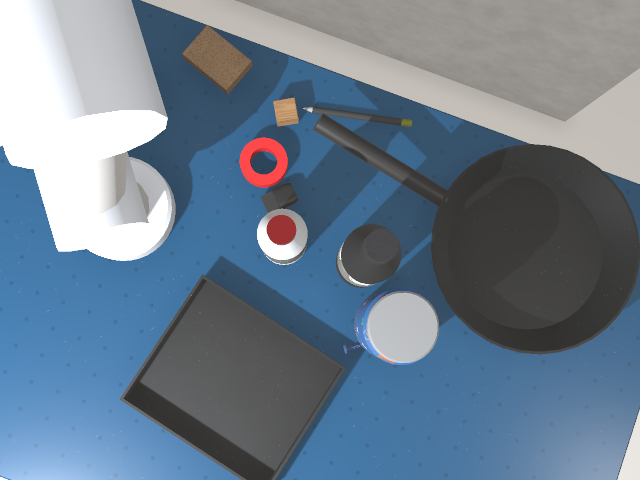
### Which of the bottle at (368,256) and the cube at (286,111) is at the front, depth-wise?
the bottle

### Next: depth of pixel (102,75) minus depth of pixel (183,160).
-51.7 centimeters

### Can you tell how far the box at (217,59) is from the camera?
90.8 centimeters

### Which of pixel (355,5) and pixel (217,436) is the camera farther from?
pixel (355,5)

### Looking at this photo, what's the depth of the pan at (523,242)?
91.4 centimeters

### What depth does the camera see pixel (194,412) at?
88.5 centimeters

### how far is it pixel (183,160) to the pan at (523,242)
41.7 centimeters

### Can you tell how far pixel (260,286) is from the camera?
90.4 centimeters

